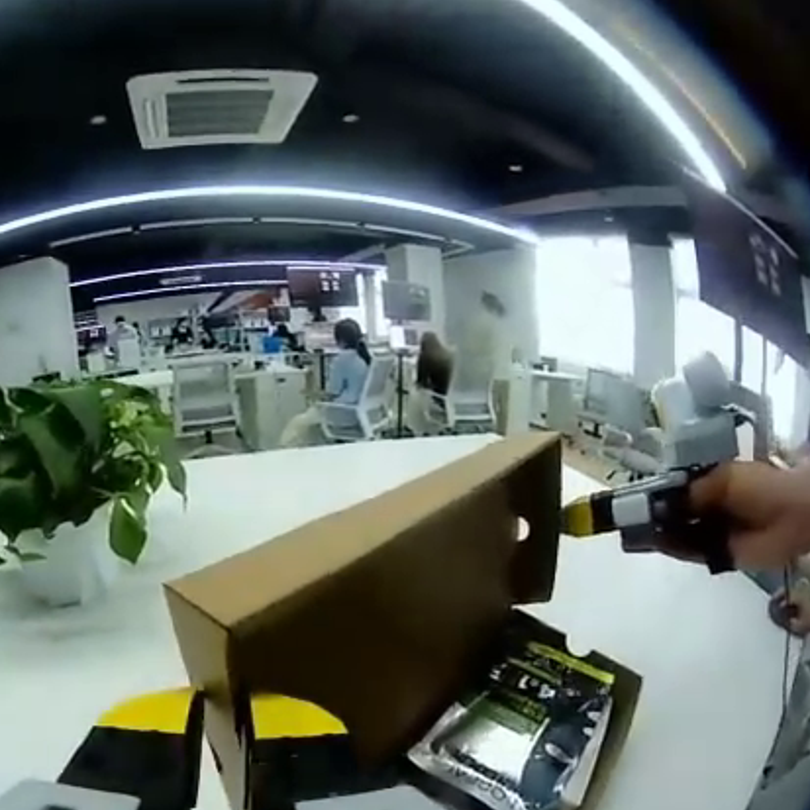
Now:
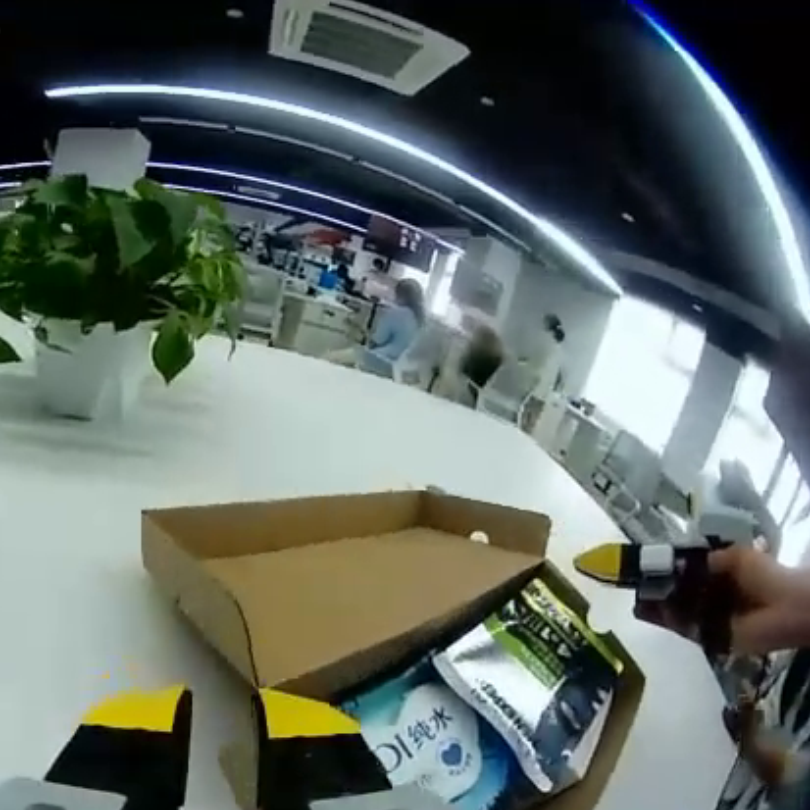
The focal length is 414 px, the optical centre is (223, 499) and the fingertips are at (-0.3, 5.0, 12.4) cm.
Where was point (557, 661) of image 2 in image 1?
[539, 707]
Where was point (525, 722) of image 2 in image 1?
[508, 777]
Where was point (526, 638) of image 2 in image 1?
[503, 697]
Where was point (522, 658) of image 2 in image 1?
[500, 718]
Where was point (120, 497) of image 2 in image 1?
[122, 673]
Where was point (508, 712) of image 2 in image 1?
[490, 775]
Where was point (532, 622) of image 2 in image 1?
[509, 676]
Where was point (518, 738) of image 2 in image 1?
[503, 794]
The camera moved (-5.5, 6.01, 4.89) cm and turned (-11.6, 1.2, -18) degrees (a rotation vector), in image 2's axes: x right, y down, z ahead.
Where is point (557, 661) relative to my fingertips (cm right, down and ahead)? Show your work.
In image 1: (539, 707)
Lens distortion: too large to triangulate
Depth by eye ≈ 20.0 cm
Right of the camera ≈ 23.2 cm
Down from the camera ≈ 11.3 cm
From the fingertips = (right, down, depth) - fingertips = (23.2, 11.3, 20.0) - (-0.3, 5.0, 12.4) = (23.5, 6.3, 7.6) cm
Would closing now pinch that exact spot? no
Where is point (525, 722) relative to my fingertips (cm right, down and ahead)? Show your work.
In image 1: (508, 777)
Lens distortion: too large to triangulate
Depth by eye ≈ 16.7 cm
Right of the camera ≈ 17.7 cm
Down from the camera ≈ 13.0 cm
From the fingertips = (right, down, depth) - fingertips = (17.7, 13.0, 16.7) - (-0.3, 5.0, 12.4) = (18.0, 8.0, 4.3) cm
Would closing now pinch that exact spot? no
